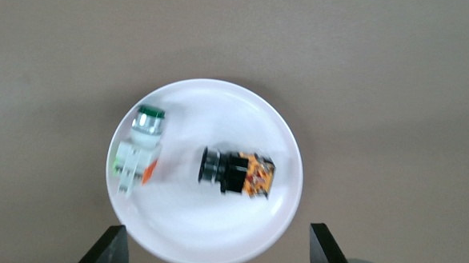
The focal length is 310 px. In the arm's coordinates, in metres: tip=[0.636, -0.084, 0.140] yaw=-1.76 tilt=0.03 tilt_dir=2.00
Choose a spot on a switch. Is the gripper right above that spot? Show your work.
Switch: at (238, 172)
Going straight down, the gripper lands at: (228, 166)
Error right in the picture ≈ 0.010 m
Error up in the picture ≈ -0.004 m
Picture right, in the arm's axes = (cos(yaw), sin(yaw)) = (cos(-1.76), sin(-1.76)) = (-0.188, -0.982)
Picture up, in the arm's axes = (-sin(yaw), cos(yaw)) = (0.982, -0.188)
Move = error right · picture right + error up · picture up = 0.010 · (-0.188, -0.982) + (-0.004) · (0.982, -0.188) = (-0.006, -0.009) m
Target = tip + move = (0.636, -0.084) + (-0.006, -0.009) = (0.630, -0.093) m
Length of the move = √((-0.006)² + (-0.009)²) = 0.011 m
Lined up (within 0.02 m)? 0.011 < 0.02, so yes
